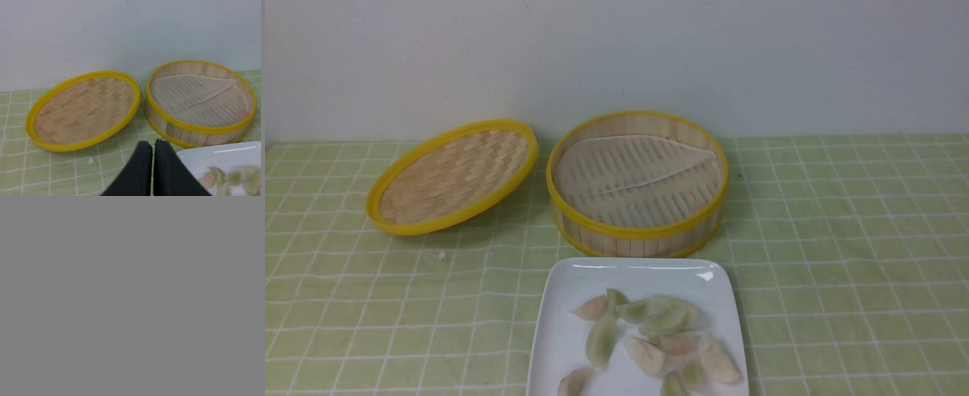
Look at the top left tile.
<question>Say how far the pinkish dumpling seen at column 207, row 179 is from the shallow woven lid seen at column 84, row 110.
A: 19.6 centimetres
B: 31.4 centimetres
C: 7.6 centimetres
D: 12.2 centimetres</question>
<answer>B: 31.4 centimetres</answer>
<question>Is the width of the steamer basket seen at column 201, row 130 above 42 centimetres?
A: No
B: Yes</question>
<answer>A: No</answer>
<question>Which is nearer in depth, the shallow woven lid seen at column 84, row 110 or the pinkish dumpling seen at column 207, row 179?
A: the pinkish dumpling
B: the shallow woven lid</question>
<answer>A: the pinkish dumpling</answer>
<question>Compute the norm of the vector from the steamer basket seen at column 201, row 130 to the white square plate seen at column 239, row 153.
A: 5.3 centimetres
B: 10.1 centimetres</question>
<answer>B: 10.1 centimetres</answer>
